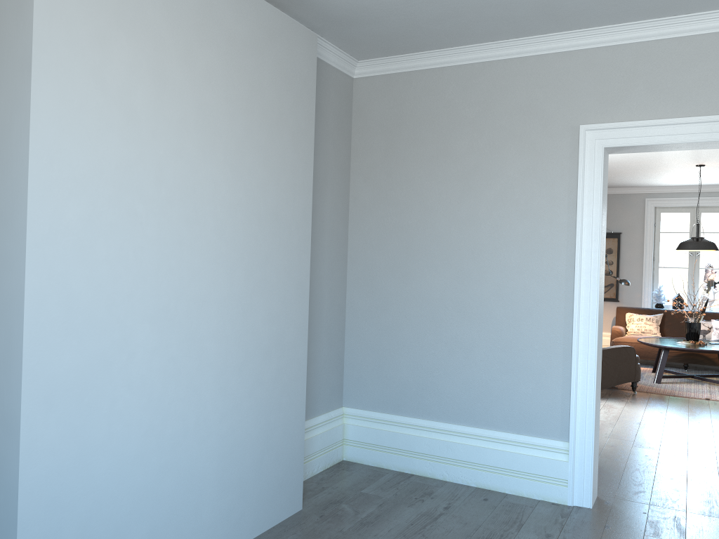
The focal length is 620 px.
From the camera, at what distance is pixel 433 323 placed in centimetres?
404

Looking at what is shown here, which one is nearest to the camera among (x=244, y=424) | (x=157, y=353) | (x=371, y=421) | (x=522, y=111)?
(x=157, y=353)

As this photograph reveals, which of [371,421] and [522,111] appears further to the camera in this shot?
[371,421]

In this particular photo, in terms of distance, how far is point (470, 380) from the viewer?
12.9 feet

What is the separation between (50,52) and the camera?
2.01 metres

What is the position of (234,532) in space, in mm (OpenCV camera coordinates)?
(-585, 1246, 2906)

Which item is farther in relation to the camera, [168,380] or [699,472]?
[699,472]

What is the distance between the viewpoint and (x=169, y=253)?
2.49 meters

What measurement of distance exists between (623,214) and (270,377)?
8.65 meters

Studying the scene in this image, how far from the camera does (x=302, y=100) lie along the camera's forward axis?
3.30 metres

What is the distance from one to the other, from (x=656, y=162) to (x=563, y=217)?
16.0 ft

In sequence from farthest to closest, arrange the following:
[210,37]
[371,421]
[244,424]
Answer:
[371,421] > [244,424] > [210,37]

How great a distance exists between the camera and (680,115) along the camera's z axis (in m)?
3.39

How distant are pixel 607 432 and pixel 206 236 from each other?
13.3 ft

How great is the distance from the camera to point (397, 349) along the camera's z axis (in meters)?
4.17

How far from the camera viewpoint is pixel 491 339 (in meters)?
3.87

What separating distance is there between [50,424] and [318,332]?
84.0 inches

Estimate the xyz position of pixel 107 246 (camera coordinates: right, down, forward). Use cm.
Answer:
(-90, -7, 223)

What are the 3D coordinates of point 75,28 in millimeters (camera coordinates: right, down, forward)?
(-952, -795, 2087)

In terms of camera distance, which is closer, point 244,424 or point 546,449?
point 244,424

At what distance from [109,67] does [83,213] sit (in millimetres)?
533

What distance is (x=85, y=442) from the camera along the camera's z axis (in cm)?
217

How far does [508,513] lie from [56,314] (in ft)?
8.53
